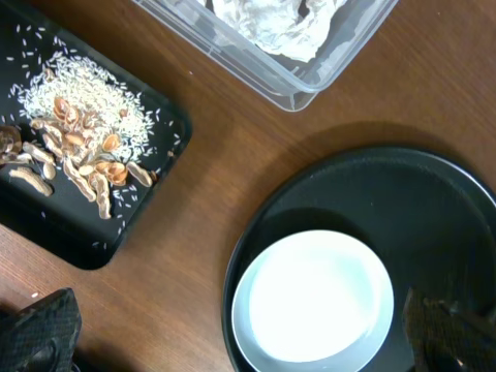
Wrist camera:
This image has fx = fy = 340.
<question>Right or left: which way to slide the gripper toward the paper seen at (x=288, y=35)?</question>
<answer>right</answer>
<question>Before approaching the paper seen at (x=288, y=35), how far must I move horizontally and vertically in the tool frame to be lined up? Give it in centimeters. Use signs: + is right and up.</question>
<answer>[4.5, 6.1]</answer>
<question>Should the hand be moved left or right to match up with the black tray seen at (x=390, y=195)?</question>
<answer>right</answer>
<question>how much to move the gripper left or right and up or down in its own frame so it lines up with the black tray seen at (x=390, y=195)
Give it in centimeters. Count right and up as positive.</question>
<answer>[16.9, -10.9]</answer>
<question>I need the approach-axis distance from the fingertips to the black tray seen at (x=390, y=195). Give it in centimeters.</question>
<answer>27.6</answer>
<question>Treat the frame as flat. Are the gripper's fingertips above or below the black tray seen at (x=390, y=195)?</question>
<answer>below</answer>
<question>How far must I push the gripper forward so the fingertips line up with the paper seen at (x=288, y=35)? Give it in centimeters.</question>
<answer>30.7</answer>
